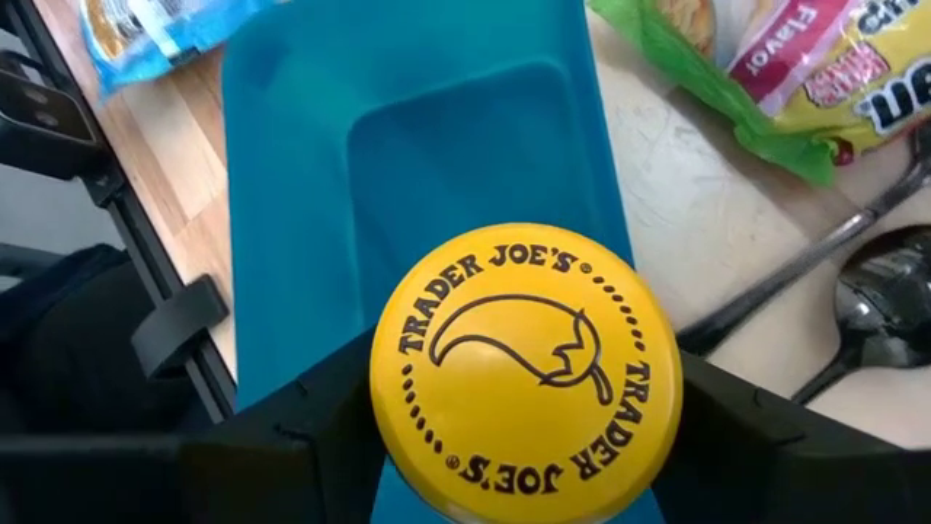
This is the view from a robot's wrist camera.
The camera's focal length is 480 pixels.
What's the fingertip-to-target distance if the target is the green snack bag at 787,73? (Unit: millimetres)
124 mm.

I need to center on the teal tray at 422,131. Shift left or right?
Left.

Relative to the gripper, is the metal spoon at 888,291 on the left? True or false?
False.

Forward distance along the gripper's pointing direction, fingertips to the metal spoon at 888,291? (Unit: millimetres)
47 mm.

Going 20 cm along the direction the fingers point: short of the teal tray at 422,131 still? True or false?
False.

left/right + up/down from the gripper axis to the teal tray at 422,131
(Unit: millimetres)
30 mm left / 36 mm up.

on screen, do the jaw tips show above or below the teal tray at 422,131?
Below.

